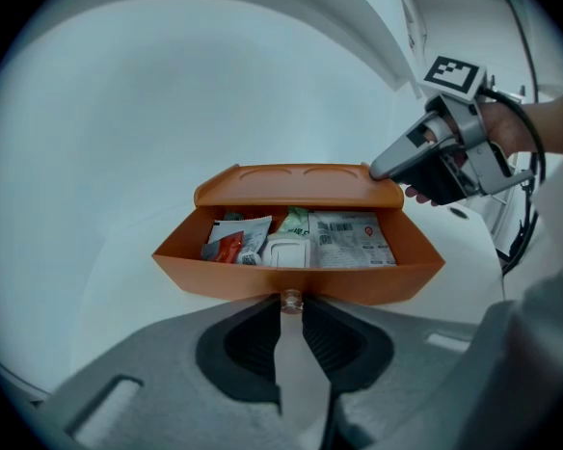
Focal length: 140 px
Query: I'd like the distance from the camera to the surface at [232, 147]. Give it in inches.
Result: Approx. 13.9 in.
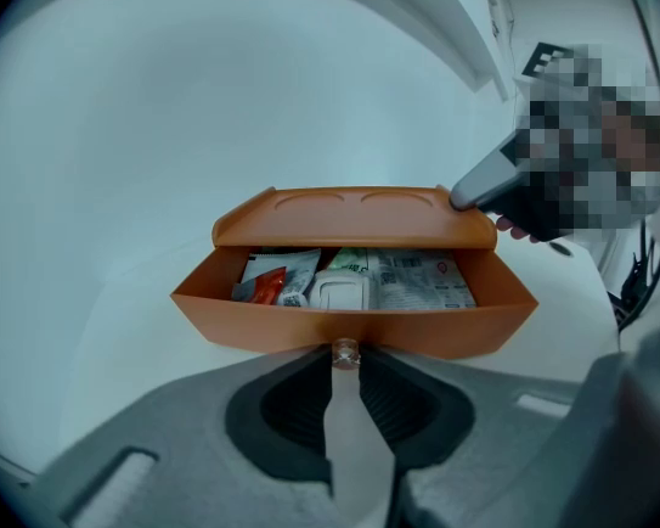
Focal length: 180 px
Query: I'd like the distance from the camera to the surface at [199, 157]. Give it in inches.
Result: Approx. 10.3 in.
